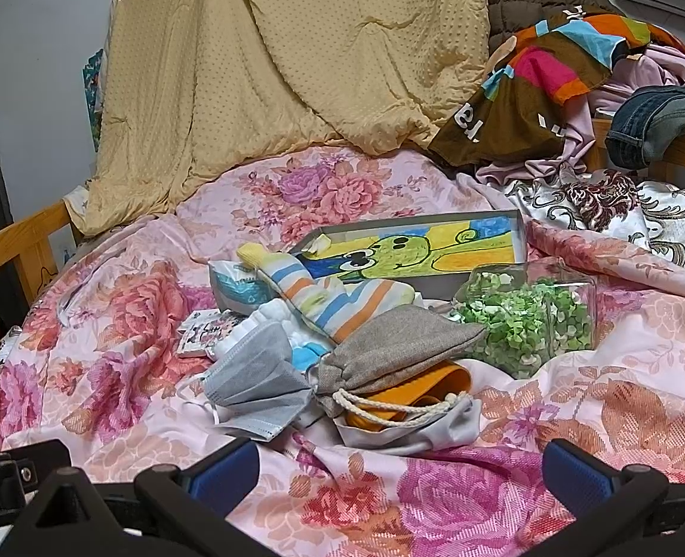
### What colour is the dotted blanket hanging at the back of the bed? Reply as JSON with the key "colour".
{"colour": "yellow"}

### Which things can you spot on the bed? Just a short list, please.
Drawstring pouch, face mask, striped cloth item, clear container of green pieces, framed cartoon picture, blankets

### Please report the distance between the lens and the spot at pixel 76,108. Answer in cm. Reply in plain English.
Measured from the camera, the spot at pixel 76,108 is 135.1 centimeters away.

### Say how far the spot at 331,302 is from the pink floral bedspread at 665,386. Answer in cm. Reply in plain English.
The spot at 331,302 and the pink floral bedspread at 665,386 are 29.7 centimeters apart.

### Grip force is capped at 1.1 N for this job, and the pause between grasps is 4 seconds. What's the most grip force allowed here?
The grip force is capped at 1.1 N.

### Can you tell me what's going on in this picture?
A gripper with blue pads faces a pile of small items, including a pouch and a clear container of green pieces, on a bed with a floral cover.

